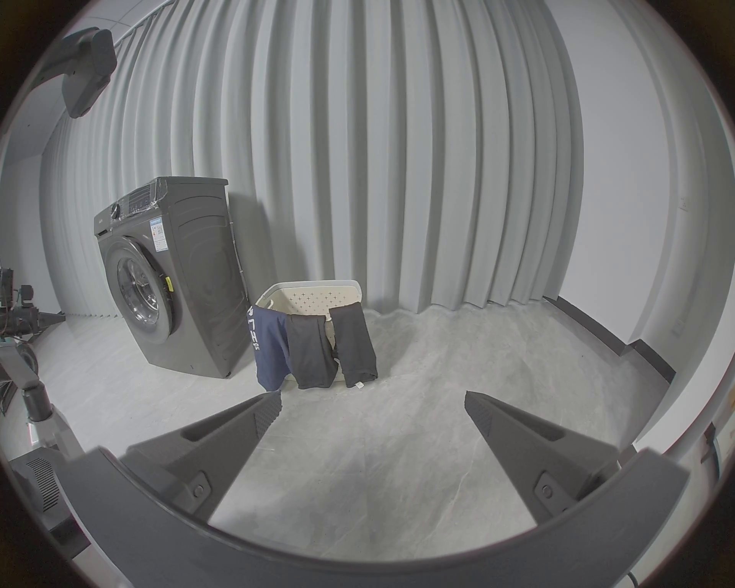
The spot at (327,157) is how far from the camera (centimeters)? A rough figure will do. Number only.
88

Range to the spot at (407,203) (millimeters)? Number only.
1013

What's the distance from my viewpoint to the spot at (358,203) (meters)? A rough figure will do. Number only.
0.97

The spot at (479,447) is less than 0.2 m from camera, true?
No

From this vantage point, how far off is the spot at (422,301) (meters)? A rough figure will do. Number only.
1.22

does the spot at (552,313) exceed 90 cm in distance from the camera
Yes

